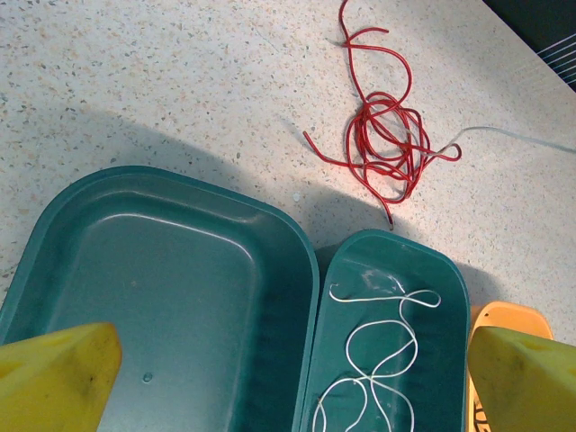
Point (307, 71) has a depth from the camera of 341 mm.
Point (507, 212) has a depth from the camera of 488 mm.
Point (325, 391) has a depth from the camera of 296 mm.
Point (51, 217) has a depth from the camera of 164 mm.
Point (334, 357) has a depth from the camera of 307 mm.
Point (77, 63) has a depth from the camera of 240 mm.
